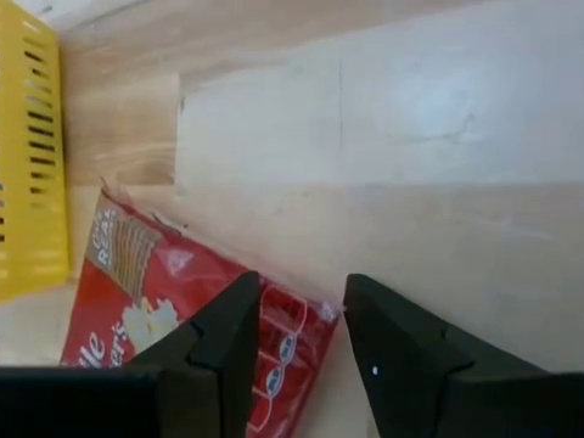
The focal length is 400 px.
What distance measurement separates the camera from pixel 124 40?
15.4 cm

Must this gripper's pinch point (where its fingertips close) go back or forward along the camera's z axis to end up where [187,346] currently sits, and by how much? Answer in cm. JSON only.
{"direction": "back", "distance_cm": 4.6}

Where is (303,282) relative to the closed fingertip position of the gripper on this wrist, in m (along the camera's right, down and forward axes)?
(-0.001, -0.001, 0.004)

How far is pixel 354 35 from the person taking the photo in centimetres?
10.9

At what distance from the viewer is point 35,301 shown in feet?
0.584

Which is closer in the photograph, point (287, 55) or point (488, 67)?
point (488, 67)

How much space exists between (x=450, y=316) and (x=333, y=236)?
1.38 inches

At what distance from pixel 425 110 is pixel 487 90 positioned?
1.4cm

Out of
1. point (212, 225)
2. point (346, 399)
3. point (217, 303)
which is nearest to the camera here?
point (217, 303)

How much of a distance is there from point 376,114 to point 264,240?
48mm

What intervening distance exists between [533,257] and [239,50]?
0.332 feet

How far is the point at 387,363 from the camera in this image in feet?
0.261

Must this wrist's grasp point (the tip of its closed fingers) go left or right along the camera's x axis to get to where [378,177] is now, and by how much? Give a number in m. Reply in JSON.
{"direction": "right", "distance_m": 0.019}

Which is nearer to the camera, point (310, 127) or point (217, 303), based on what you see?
point (217, 303)

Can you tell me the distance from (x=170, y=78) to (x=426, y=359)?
0.410 ft

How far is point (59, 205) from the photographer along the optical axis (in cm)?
16.6

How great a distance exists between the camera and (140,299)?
13.6cm

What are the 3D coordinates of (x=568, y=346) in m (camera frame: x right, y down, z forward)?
(0.057, 0.026, 0.085)

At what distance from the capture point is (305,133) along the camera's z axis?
11.5 cm

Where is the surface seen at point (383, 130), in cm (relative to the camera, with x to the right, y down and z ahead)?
(2.4, -2.3, 10.4)

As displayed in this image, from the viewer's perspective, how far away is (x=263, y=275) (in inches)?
4.68

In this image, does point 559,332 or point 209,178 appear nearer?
point 559,332

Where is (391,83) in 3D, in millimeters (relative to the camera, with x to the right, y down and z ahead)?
(25, -35, 104)

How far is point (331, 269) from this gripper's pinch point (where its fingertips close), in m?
0.009

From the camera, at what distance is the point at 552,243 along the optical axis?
0.087m

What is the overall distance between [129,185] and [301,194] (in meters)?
0.075

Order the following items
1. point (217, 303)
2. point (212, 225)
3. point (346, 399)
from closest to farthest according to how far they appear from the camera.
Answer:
point (217, 303), point (346, 399), point (212, 225)
